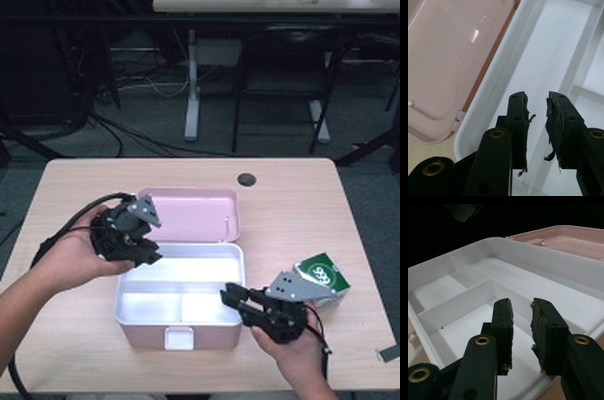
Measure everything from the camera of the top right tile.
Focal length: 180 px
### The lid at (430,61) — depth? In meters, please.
The camera is 0.236 m from the lid at (430,61).

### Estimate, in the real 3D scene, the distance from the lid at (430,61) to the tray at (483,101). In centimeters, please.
Looks like 10.5 cm.

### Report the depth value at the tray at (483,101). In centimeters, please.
Estimated at 18.2 cm.

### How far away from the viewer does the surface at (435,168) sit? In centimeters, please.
Maybe 6.2 cm.

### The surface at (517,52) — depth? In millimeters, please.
About 199 mm from the camera.

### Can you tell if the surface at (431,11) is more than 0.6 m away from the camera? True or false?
False.

